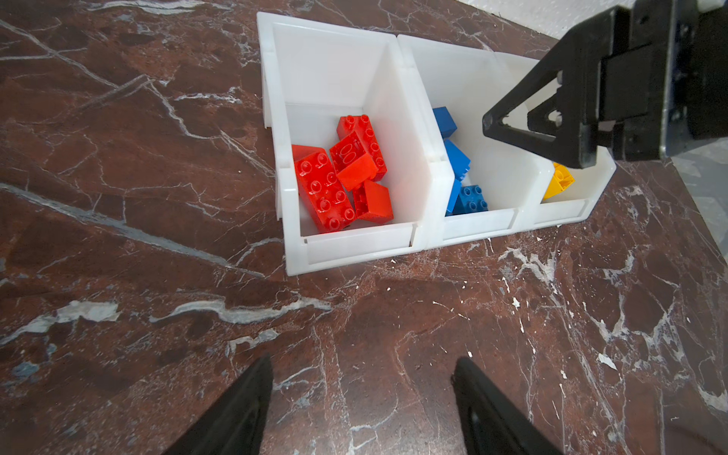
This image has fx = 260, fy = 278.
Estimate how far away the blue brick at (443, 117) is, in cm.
31.2
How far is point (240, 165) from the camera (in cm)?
23.2
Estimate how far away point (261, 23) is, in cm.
19.1
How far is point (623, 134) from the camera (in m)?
0.13
